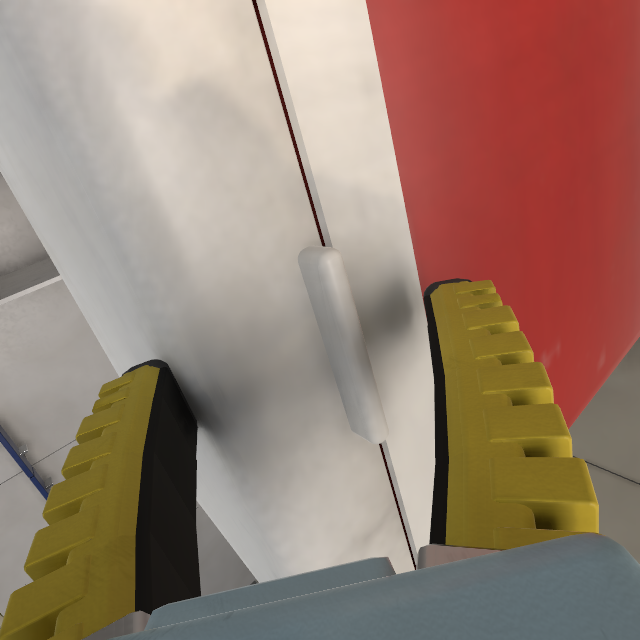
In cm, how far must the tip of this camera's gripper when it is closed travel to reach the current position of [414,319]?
4.8

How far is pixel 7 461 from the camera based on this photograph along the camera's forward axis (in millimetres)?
1988

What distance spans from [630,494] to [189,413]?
492 mm

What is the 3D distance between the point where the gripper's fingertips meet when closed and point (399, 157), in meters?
0.07

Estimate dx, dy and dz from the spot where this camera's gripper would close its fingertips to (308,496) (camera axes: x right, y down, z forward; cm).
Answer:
(0.1, 4.6, 1.2)

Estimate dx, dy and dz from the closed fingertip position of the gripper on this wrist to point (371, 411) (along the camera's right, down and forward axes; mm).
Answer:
(22, 15, 2)

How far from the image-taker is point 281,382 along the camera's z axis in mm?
134

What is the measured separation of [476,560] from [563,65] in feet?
0.73

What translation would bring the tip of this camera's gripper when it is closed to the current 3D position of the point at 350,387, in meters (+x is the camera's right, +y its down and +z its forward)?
(0.015, 0.007, 0.001)

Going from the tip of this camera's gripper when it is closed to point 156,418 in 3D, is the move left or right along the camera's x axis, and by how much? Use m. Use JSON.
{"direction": "left", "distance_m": 0.036}

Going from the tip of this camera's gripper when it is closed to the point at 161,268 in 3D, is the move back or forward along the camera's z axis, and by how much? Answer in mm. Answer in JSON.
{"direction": "back", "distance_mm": 30}

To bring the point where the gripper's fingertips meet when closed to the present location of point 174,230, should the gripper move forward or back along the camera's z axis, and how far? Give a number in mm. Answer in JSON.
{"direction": "back", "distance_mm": 33}

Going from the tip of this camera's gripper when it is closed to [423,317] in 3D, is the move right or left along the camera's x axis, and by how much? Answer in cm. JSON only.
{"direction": "right", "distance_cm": 4.4}

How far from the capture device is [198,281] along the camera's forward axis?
11.3 cm

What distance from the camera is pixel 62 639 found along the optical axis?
6.2 cm

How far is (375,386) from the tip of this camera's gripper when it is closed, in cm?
2.4

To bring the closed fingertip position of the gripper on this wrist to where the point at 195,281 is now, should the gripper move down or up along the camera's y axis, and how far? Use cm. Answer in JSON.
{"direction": "up", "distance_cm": 2.4}

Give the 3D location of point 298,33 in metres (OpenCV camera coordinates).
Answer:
(-0.005, -0.073, 0.112)

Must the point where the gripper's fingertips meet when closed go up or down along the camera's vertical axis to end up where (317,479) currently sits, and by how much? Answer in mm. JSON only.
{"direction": "down", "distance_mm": 40}

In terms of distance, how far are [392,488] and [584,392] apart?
0.577 ft
